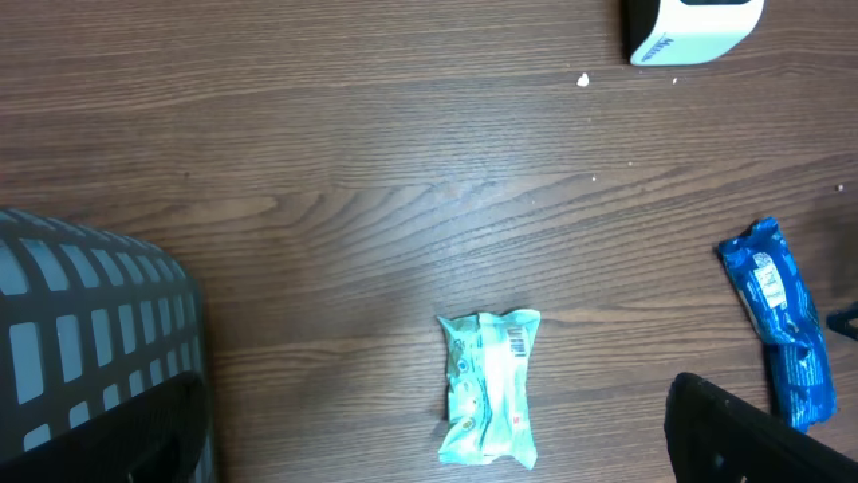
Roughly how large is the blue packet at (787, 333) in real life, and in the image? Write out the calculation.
Real size ≈ 17.9 cm
Edges: (749, 233), (821, 421)
Size in pixels = √((821 − 749)² + (421 − 233)²) = 201 px
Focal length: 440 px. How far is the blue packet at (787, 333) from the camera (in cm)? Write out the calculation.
Depth = focal length × real size ÷ size in pixels = 440 × 17.9 ÷ 201 = 39.2 cm
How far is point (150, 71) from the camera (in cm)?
35.6
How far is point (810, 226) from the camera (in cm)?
41.3
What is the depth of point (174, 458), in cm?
8.3
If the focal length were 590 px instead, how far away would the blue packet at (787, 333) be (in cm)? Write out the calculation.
Depth = focal length × real size ÷ size in pixels = 590 × 17.9 ÷ 201 = 52.5 cm
